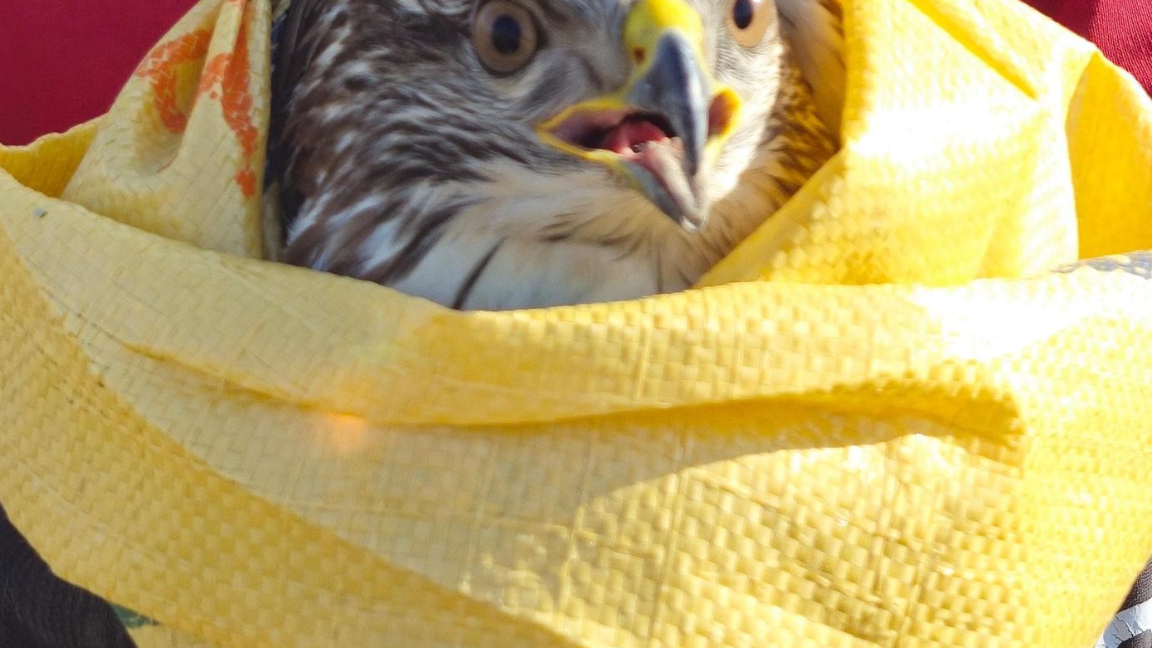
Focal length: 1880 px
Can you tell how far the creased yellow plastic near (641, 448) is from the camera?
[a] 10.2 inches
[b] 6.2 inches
[a] 10.2 inches
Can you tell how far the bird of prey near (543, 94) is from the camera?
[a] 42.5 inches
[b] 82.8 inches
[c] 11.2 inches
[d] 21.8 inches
[c] 11.2 inches
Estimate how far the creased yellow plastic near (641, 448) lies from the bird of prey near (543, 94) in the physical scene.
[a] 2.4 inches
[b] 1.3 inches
[a] 2.4 inches
